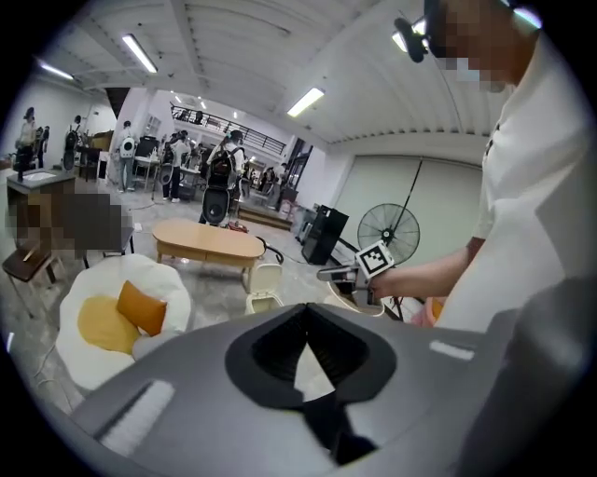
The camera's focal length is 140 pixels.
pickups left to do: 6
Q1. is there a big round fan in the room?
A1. yes, there is

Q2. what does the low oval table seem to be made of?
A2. it looks like it's made of light wood.

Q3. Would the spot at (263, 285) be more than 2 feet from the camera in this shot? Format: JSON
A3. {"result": true}

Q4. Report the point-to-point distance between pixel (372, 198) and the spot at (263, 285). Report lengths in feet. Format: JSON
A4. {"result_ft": 8.9}

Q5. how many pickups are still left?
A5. 6 pickups

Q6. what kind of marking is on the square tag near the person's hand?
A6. it has a blocky black and white pattern, like a printed marker code.

